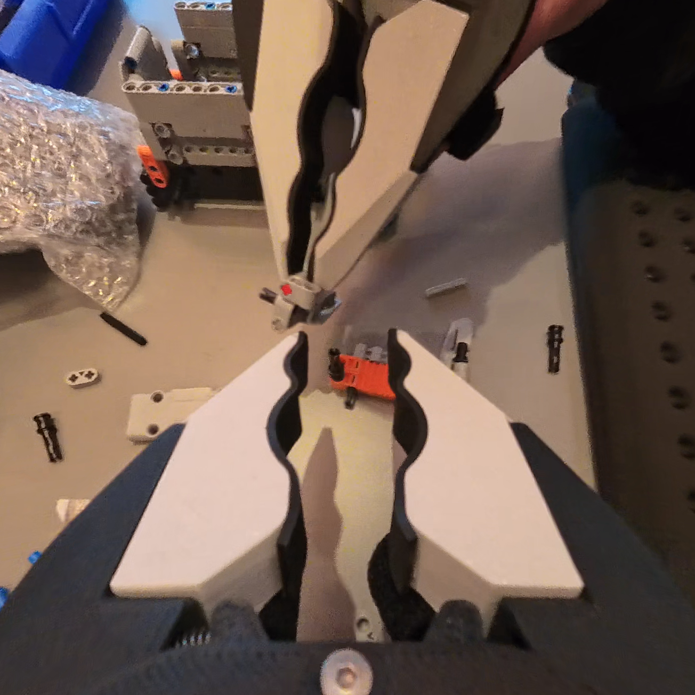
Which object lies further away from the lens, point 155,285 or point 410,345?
Point 155,285
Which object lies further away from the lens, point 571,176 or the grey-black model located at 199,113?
Point 571,176
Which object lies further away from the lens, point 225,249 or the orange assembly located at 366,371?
Point 225,249
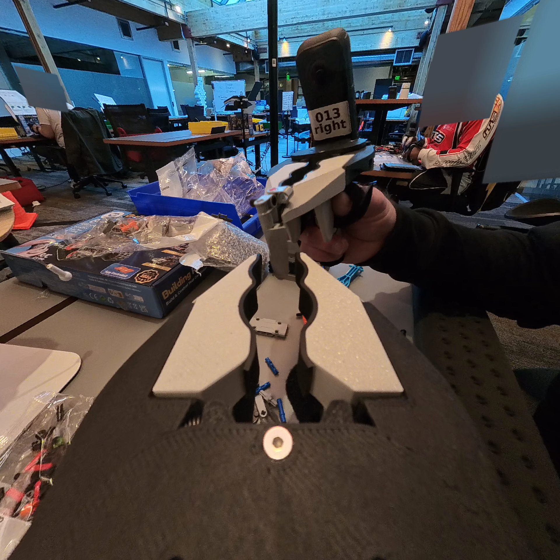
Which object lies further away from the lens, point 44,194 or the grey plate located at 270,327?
Point 44,194
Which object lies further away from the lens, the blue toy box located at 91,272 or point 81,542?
The blue toy box located at 91,272
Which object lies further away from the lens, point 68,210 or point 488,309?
Point 68,210
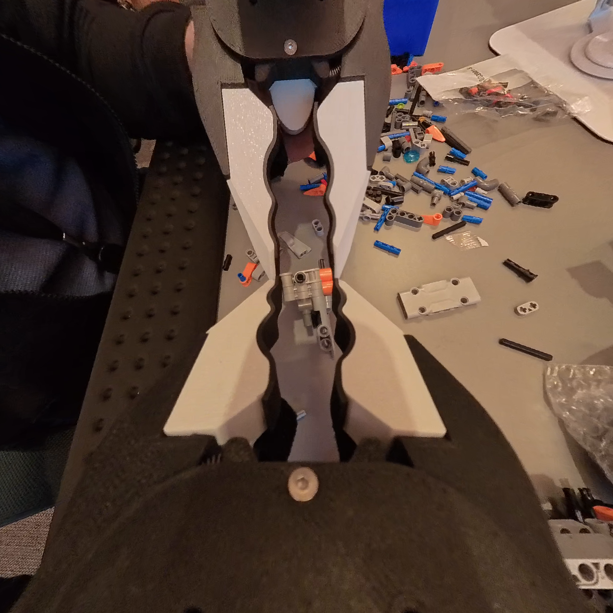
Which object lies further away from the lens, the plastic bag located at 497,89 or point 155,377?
The plastic bag located at 497,89
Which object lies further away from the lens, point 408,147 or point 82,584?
Point 408,147
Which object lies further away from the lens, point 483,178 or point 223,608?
Point 483,178
